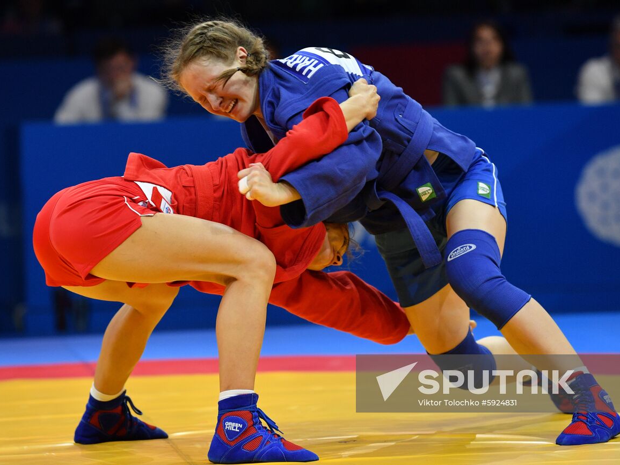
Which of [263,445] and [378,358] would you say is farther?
[378,358]

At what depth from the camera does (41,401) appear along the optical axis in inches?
283

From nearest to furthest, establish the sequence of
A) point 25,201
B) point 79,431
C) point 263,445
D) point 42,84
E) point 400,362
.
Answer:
point 263,445
point 79,431
point 400,362
point 25,201
point 42,84

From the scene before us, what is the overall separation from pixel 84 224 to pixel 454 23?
1148 cm

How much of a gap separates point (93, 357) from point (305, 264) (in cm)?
418

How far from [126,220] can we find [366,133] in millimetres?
794

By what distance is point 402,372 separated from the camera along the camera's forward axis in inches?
284

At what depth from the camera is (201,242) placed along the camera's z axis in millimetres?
4941

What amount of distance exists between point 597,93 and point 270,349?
13.4 feet

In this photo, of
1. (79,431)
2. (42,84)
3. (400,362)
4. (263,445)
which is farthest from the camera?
(42,84)

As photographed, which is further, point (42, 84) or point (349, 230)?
point (42, 84)

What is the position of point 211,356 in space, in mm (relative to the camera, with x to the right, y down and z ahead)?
(-507, 635, 9381)

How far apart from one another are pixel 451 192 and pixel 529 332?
0.85 m

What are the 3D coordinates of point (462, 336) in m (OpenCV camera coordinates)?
(0.52, 0.36, 6.24)

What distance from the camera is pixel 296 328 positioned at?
1120cm

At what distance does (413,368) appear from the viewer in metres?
7.65

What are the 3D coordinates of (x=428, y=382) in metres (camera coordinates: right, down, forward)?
(0.47, 0.59, 7.19)

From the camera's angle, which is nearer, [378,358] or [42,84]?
[378,358]

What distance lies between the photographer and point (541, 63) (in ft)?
51.5

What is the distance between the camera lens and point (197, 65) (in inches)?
207

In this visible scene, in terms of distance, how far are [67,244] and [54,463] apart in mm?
687

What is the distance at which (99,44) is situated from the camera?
40.7 ft

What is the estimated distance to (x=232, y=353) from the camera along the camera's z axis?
16.0ft
